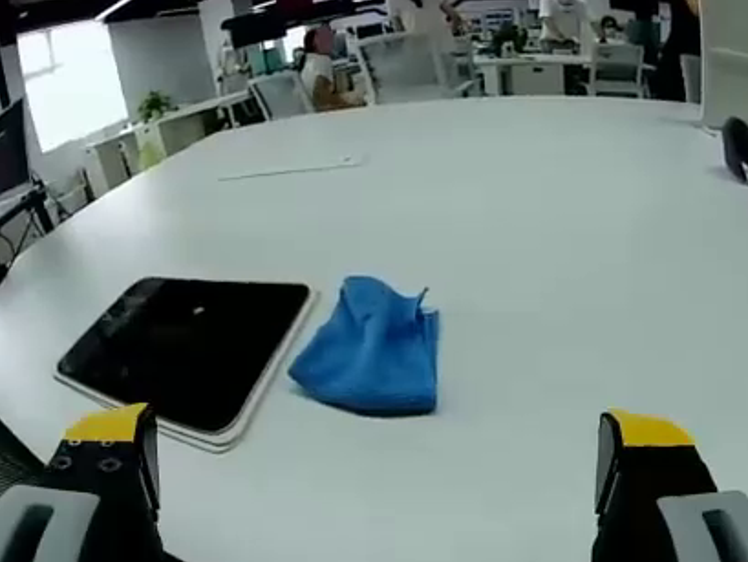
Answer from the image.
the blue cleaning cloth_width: 8.2 centimeters
